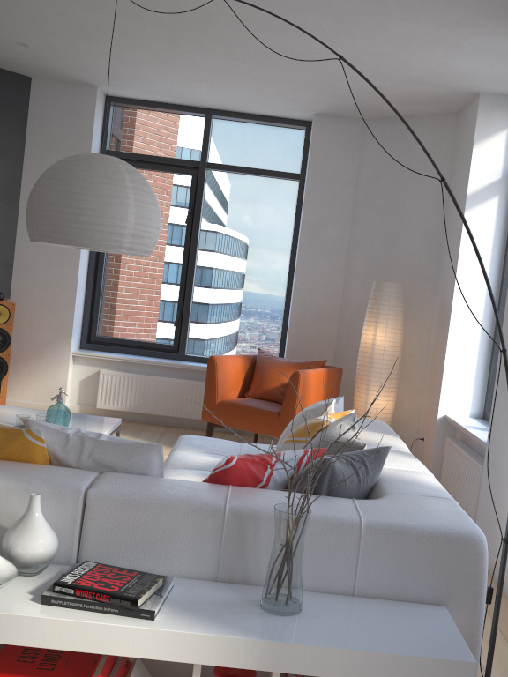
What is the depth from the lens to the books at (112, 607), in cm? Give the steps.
Edge pixels: (41, 603), (168, 595)
Physical size parallel to the image plane: about 34.9 cm
Size in pixels = sqrt((168 - 41)^2 + (603 - 595)^2) = 127 px
Focal length: about 780 px
Distance from the camera = focal length * physical size / size in pixels = 780 * 34.9 / 127 = 214.3 cm
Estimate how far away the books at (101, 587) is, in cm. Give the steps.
Edge pixels: (63, 574), (153, 593)
Physical size parallel to the image plane: about 24.9 cm
Size in pixels = sqrt((153 - 63)^2 + (593 - 574)^2) = 92 px
Distance from the camera = focal length * physical size / size in pixels = 780 * 24.9 / 92 = 211.1 cm
